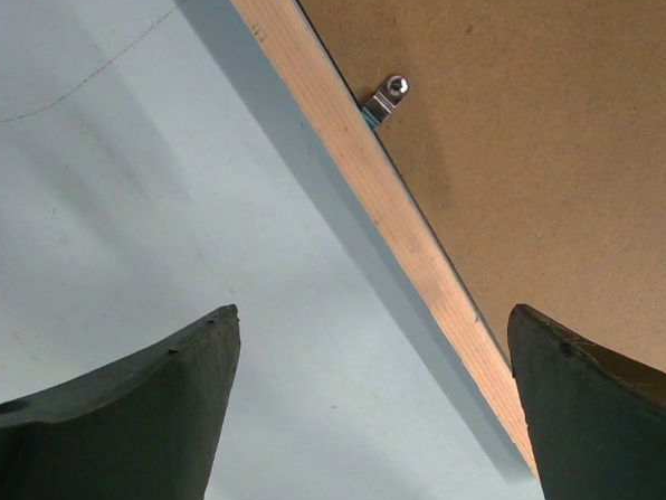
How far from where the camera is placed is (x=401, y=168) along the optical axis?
16.4 cm

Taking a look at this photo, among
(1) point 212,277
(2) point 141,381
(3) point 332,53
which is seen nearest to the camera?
(2) point 141,381

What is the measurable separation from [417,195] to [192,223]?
0.083m

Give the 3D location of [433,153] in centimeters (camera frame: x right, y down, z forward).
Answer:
(3.4, -3.3, 16.2)

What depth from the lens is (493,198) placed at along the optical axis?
169mm

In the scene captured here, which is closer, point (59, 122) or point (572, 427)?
point (572, 427)

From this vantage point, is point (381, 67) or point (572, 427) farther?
point (381, 67)

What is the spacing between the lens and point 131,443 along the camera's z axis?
0.087 m

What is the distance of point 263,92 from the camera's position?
16.1 cm

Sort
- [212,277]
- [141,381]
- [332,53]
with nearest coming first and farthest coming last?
1. [141,381]
2. [332,53]
3. [212,277]

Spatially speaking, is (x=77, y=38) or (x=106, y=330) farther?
(x=106, y=330)

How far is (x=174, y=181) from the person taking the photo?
175 mm

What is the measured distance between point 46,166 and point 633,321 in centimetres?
23.3

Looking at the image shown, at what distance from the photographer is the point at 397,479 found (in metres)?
0.240

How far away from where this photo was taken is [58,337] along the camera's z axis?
8.05 inches

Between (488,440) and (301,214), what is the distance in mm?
146

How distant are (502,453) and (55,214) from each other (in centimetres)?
22.2

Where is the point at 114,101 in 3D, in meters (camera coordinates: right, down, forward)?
(-0.071, -0.048, 0.164)

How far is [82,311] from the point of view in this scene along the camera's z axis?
0.199 m

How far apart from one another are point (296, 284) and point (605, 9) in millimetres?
141

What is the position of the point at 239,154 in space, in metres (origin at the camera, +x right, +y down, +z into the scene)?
(-0.032, -0.033, 0.170)

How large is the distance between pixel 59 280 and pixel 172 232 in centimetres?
5.0

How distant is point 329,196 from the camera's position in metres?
0.176
